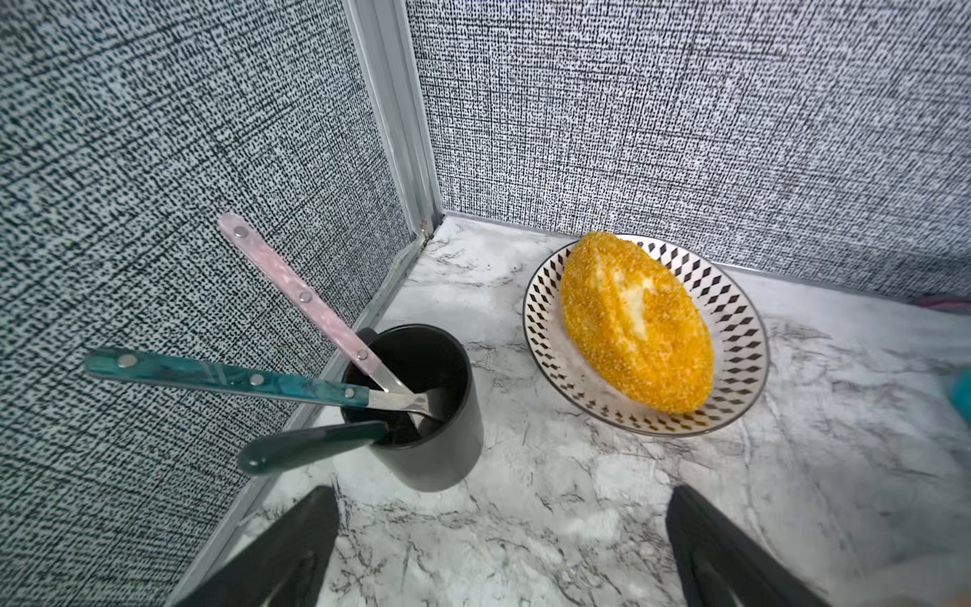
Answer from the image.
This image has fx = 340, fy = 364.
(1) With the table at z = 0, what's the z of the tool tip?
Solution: around 16.7 centimeters
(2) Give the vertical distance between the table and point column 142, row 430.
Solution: around 4.4 centimeters
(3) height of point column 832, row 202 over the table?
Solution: around 6.4 centimeters
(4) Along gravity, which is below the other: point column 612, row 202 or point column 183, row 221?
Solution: point column 612, row 202
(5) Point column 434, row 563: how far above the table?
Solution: around 0.0 centimeters
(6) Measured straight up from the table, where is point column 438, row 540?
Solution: around 0.0 centimeters
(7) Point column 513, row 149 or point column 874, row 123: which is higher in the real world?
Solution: point column 874, row 123
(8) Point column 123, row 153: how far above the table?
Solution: around 17.9 centimeters
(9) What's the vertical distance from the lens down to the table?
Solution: around 27.2 centimeters
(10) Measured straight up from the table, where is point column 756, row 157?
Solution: around 9.3 centimeters
